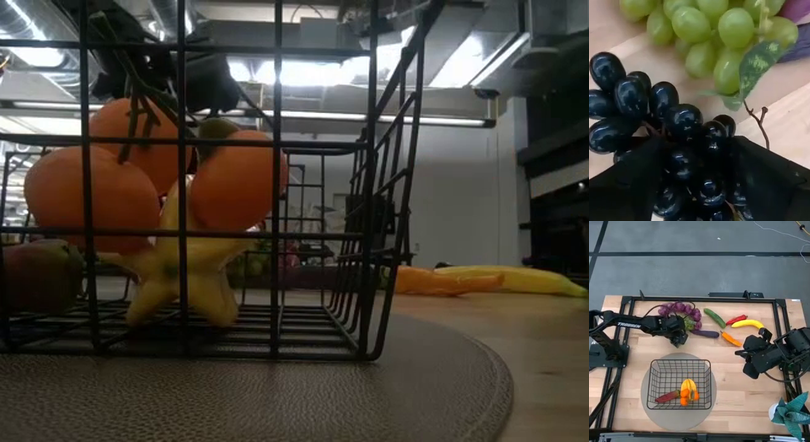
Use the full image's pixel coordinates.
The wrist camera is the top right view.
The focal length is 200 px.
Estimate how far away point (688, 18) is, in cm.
11.6
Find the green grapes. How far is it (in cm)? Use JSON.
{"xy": [705, 27], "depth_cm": 11.7}
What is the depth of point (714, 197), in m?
0.094
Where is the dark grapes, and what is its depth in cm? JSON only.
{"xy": [644, 105], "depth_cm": 11.0}
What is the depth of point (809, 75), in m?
0.179
